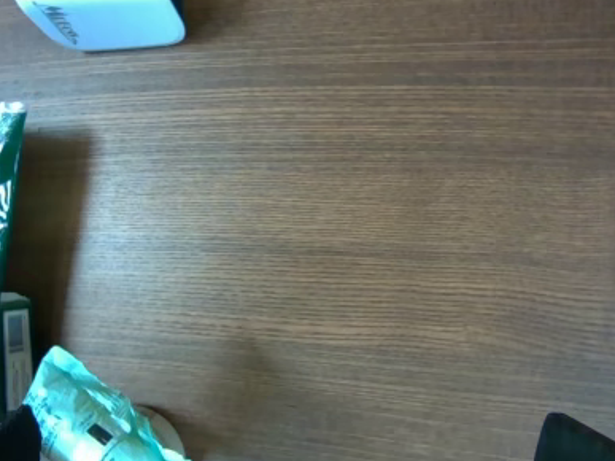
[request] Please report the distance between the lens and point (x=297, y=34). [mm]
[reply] 313 mm
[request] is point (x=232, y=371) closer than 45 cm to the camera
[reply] yep
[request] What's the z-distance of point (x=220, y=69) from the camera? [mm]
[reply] 319 mm
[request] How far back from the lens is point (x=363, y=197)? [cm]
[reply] 30.2 cm
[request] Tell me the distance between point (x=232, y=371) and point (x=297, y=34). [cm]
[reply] 20.6 cm
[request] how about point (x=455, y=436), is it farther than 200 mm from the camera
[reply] yep
